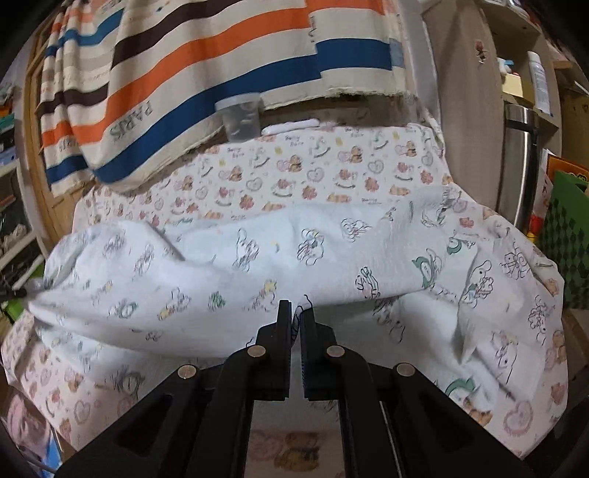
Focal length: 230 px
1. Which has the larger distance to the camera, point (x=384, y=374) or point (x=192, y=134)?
Point (x=192, y=134).
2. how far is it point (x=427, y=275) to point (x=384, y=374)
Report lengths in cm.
15.3 cm.
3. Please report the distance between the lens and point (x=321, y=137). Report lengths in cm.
43.7 cm.
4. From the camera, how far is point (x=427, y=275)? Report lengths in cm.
18.8 cm.
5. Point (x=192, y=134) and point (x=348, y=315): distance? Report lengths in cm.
47.7 cm.
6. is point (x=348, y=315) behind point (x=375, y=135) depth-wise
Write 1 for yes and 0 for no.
0
